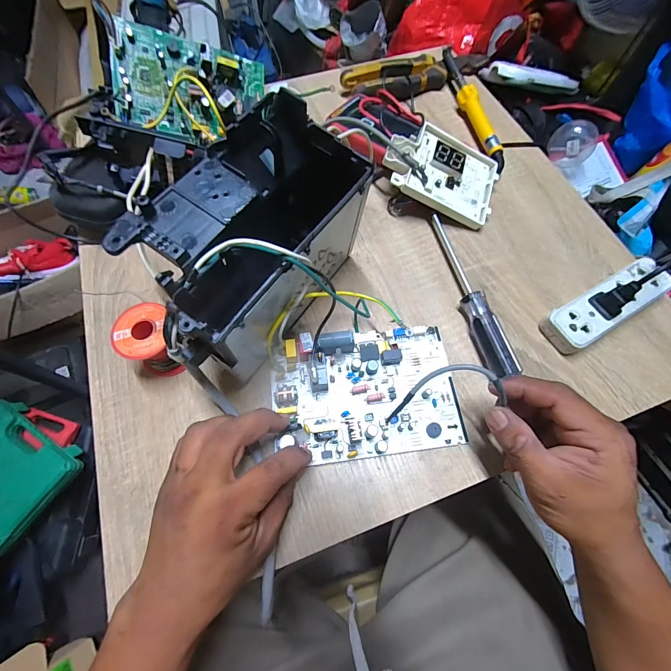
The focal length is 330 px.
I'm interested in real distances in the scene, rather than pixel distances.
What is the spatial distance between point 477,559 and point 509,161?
48.7cm

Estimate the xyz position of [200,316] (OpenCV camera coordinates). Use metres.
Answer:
(-0.092, -0.013, 0.222)

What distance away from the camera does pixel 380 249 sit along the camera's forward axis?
0.381m

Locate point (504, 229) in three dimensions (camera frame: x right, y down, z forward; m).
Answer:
(0.202, -0.127, 0.391)

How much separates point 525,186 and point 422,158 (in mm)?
148

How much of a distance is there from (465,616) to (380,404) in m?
0.253

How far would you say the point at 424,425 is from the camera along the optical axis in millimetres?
302

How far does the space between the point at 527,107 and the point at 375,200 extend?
2.578 ft

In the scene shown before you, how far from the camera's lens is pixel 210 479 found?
0.718ft

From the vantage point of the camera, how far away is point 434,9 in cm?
80.1

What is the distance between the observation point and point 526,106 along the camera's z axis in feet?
2.861

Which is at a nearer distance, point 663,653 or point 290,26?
point 663,653

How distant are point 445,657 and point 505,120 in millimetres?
659

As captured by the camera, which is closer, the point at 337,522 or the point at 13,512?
the point at 337,522

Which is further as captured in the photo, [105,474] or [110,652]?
[105,474]

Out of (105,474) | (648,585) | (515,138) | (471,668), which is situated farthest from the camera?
(515,138)

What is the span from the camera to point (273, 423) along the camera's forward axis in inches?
9.99

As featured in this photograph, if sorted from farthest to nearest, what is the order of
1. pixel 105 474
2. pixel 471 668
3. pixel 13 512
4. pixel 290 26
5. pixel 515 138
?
pixel 290 26
pixel 13 512
pixel 515 138
pixel 471 668
pixel 105 474

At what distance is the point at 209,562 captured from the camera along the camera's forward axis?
0.203 meters

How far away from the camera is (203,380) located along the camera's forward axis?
27.6 centimetres

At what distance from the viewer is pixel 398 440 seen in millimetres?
296

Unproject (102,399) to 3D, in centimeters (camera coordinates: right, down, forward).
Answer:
(-22.2, 6.1, 31.2)

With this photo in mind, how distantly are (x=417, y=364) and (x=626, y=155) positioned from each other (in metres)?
0.922
